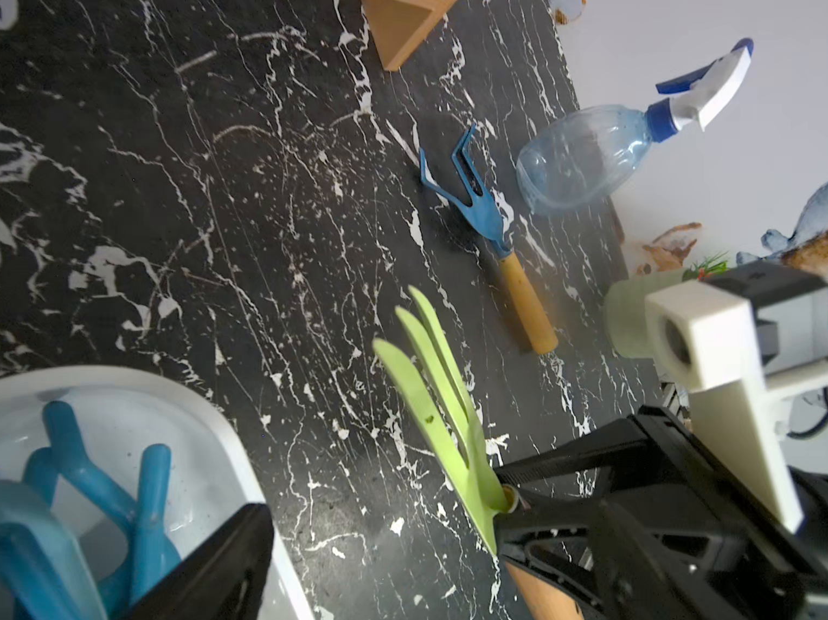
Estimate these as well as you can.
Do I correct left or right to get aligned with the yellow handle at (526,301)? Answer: Right.
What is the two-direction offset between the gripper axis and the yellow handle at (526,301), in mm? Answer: Right by 85 mm, down by 51 mm.
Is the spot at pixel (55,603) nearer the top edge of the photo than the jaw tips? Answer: No.
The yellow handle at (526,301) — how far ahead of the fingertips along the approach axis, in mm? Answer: 244 mm.
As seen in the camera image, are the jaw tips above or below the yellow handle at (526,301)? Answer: Below.
